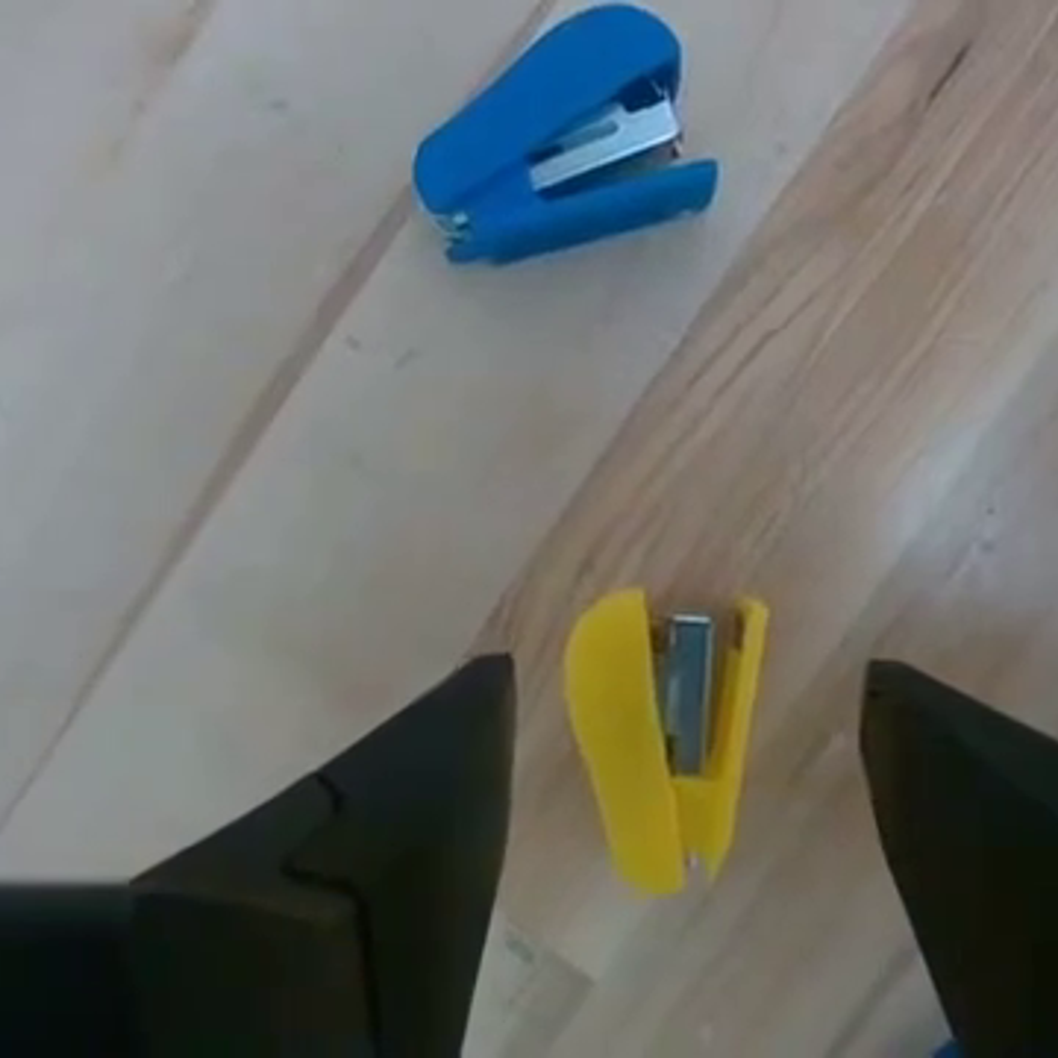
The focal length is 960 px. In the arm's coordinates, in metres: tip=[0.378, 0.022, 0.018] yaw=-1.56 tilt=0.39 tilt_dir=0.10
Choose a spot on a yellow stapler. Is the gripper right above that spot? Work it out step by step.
Yellow stapler: at (662, 674)
Where the gripper would land: (685, 677)
Error right in the picture ≈ -0.002 m
Error up in the picture ≈ 0.001 m
Picture right, in the arm's axes = (cos(yaw), sin(yaw)) = (cos(-1.56), sin(-1.56)) = (0.011, -1.000)
Picture up, in the arm's axes = (-sin(yaw), cos(yaw)) = (1.000, 0.011)
Move = error right × picture right + error up × picture up = -0.002 × (0.011, -1.000) + 0.001 × (1.000, 0.011) = (0.001, 0.002) m
Goal = tip + move = (0.378, 0.022) + (0.001, 0.002) = (0.379, 0.024) m
Distance to move = √(0.001² + 0.002²) = 0.002 m
Lined up (within 0.02 m)? 0.002 < 0.02, so yes
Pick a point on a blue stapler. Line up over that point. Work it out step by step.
Blue stapler: at (551, 171)
Where the gripper would land: (685, 677)
Error right in the picture ≈ -0.017 m
Error up in the picture ≈ 0.067 m
Picture right, in the arm's axes = (cos(yaw), sin(yaw)) = (cos(-1.56), sin(-1.56)) = (0.011, -1.000)
Picture up, in the arm's axes = (-sin(yaw), cos(yaw)) = (1.000, 0.011)
Move = error right × picture right + error up × picture up = -0.017 × (0.011, -1.000) + 0.067 × (1.000, 0.011) = (0.067, 0.018) m
Goal = tip + move = (0.378, 0.022) + (0.067, 0.018) = (0.445, 0.040) m
Distance to move = √(0.067² + 0.018²) = 0.069 m
Lined up already (within 0.02 m)? 0.069 ≥ 0.02, so no
